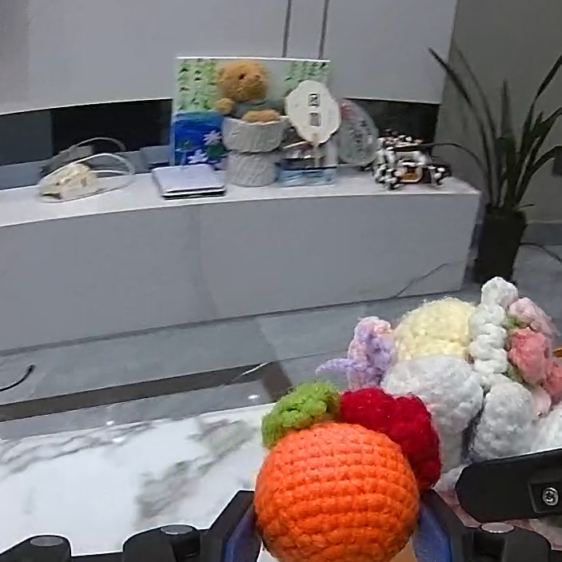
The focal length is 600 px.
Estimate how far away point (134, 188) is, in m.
1.272
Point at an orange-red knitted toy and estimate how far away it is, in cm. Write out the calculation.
Location: (349, 464)
Opposite edges: (259, 473), (419, 492)
Size in the image = sqrt((419 - 259)**2 + (492 - 473)**2) = 161 px
Physical size ~ 3.7 cm
Depth = focal length * physical size / size in the image = 600 * 3.7 / 161 = 13.8 cm
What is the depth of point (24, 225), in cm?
107.5
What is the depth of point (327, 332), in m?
1.424
